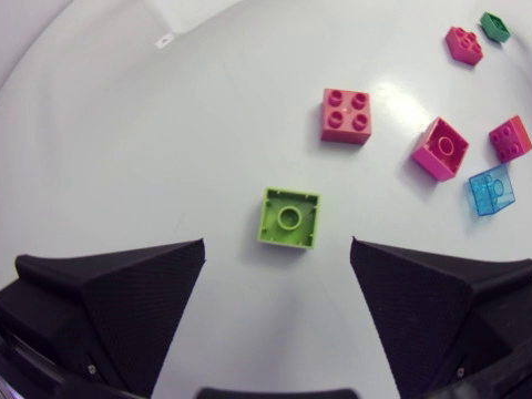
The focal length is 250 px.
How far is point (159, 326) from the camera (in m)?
0.066
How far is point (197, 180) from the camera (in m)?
0.170
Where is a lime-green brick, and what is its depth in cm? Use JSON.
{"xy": [290, 206], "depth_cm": 13.9}
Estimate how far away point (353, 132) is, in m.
0.152
